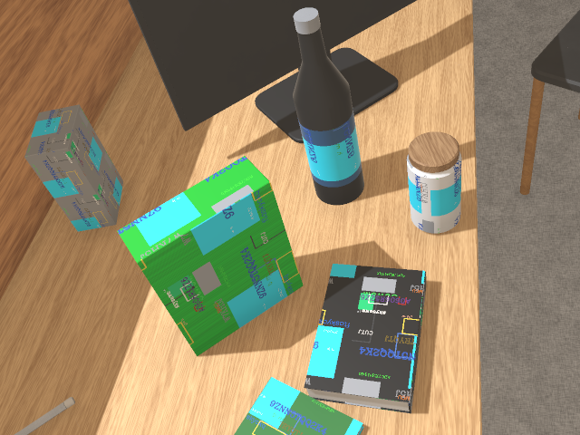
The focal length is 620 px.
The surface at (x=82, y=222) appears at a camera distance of 99 centimeters.
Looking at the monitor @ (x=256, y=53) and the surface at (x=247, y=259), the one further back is the monitor @ (x=256, y=53).
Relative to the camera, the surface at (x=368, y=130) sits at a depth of 103 centimeters.
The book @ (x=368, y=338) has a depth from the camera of 75 centimeters.
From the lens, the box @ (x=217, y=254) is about 72 centimeters away.
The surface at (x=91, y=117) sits 118 centimeters from the camera.
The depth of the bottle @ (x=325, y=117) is 81 centimeters.
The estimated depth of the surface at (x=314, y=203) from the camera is 95 centimeters.
